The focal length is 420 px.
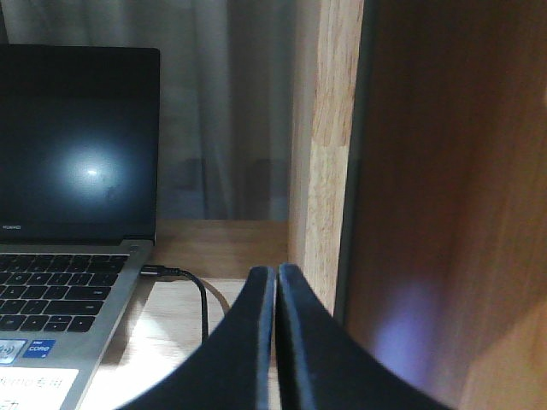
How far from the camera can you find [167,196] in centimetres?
59.4

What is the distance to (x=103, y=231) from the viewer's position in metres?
0.47

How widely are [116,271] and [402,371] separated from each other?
0.903ft

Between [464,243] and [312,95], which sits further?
[464,243]

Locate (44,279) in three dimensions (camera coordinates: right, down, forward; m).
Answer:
(-0.214, 0.083, 0.398)

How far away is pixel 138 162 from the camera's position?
472mm

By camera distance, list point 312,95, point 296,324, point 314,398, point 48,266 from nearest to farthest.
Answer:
point 314,398, point 296,324, point 312,95, point 48,266

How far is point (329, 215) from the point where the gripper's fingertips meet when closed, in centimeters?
10.0

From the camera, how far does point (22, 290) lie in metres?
0.38

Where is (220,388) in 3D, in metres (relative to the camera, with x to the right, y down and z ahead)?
(-0.008, 0.029, 0.064)

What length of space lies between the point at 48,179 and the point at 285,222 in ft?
0.94

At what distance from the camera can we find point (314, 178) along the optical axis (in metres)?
0.21

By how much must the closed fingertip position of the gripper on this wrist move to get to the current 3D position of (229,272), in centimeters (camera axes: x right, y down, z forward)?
(-4.5, 5.5, 32.1)

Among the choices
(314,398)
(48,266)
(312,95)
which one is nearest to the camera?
(314,398)

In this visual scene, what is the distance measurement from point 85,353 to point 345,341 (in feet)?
0.98

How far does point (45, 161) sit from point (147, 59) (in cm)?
15.8

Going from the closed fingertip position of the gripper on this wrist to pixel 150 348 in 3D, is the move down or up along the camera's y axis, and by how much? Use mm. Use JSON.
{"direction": "down", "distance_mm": 94}

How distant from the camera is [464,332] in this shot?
33.1cm

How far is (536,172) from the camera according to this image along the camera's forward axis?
245mm

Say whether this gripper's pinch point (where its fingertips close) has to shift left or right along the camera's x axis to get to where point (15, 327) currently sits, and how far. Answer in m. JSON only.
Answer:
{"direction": "left", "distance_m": 0.204}

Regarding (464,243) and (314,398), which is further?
(464,243)

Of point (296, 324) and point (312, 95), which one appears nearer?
point (296, 324)

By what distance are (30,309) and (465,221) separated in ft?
1.18

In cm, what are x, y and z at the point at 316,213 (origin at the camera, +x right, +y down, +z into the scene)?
(2.2, 1.1, 21.3)

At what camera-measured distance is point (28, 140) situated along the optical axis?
462 millimetres

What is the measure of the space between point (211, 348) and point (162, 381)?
12mm

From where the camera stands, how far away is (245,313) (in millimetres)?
89
